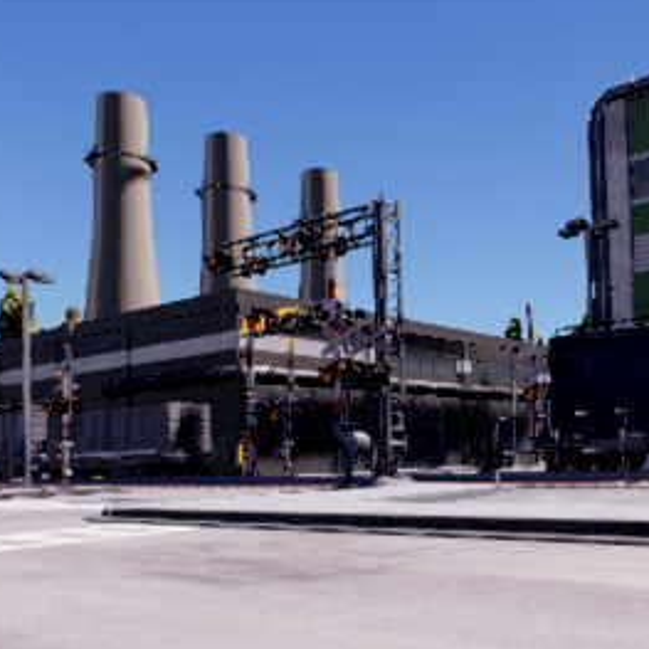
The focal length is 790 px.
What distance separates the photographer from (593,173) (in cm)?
3275

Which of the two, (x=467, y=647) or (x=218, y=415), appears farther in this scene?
(x=218, y=415)

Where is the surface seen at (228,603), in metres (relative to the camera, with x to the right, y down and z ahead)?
(-0.78, 2.41, 6.80)

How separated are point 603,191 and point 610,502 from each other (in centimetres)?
1848

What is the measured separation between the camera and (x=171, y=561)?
10045 mm

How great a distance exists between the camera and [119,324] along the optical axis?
56.1 m

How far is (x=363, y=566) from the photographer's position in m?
8.60

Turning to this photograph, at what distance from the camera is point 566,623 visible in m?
5.12

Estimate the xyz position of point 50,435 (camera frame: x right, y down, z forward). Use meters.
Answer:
(-16.08, 7.17, 51.77)

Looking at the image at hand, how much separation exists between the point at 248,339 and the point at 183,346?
25.6 ft

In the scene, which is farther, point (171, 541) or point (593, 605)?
point (171, 541)

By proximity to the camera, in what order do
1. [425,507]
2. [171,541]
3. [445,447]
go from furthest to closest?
[445,447], [425,507], [171,541]

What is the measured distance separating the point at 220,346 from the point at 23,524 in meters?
30.5

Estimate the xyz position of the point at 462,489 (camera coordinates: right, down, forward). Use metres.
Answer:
(3.74, 4.47, 20.45)

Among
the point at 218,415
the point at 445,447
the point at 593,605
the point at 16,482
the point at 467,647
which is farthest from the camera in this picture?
the point at 445,447

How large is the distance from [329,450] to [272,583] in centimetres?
4392

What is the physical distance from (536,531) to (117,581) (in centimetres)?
545

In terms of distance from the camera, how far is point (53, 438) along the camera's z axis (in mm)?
51556

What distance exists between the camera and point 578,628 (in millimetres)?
4944

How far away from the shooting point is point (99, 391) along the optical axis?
5756 cm

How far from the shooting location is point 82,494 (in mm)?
35142

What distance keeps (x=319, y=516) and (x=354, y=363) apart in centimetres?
1074
